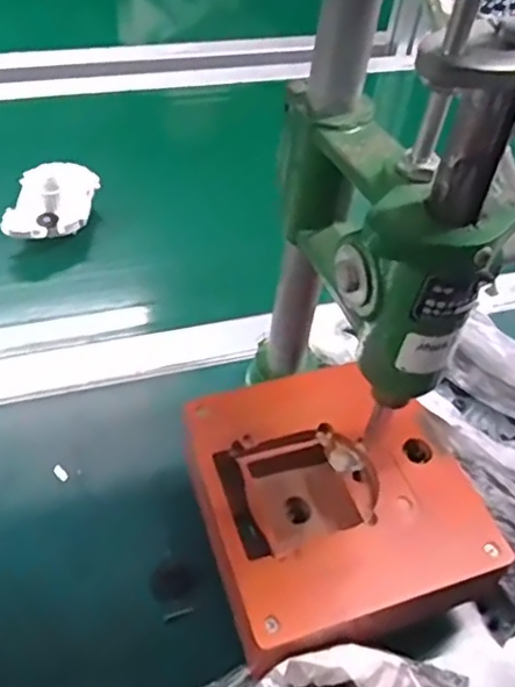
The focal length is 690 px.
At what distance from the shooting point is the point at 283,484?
456 millimetres

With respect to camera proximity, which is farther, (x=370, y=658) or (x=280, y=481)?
(x=280, y=481)

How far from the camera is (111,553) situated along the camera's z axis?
458 millimetres

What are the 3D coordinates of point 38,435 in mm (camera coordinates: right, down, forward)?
(-156, 63, 503)

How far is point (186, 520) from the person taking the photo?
0.47 m

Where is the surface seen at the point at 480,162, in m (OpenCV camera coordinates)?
(0.084, -0.069, 0.258)

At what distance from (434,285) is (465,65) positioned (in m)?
0.10

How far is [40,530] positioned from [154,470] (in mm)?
81

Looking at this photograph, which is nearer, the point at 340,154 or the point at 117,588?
the point at 340,154

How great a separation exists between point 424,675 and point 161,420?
226mm

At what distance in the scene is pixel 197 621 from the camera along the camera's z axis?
438mm

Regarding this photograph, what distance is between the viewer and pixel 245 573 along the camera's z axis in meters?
0.39

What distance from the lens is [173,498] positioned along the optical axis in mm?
479

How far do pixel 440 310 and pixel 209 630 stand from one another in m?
0.25

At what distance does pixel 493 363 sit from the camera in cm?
54.3

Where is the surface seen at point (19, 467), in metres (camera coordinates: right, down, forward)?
(-0.163, 0.082, 0.487)

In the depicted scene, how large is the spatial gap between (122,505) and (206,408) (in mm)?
91

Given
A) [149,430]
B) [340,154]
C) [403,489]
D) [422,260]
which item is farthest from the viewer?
[149,430]

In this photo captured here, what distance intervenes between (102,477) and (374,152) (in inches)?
11.42

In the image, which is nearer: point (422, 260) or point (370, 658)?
point (422, 260)

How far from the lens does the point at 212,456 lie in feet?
1.39

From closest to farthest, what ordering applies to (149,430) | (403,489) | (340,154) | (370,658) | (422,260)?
1. (422,260)
2. (340,154)
3. (370,658)
4. (403,489)
5. (149,430)

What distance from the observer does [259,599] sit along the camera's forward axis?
377 mm
